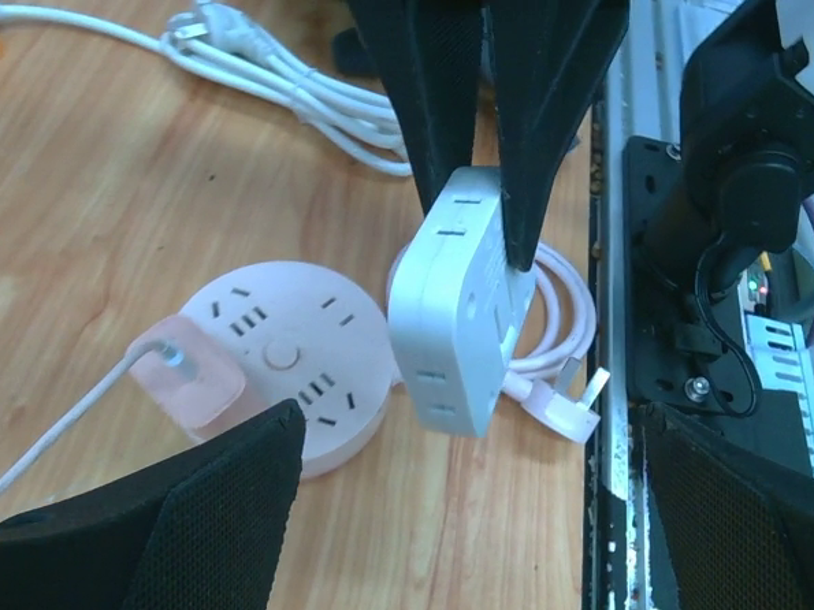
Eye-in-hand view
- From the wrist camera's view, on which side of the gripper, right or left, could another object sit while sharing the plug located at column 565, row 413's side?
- Right.
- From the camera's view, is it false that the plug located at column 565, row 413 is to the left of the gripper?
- Yes.
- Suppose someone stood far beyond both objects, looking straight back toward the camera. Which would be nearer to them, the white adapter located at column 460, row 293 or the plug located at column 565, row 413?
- The plug.
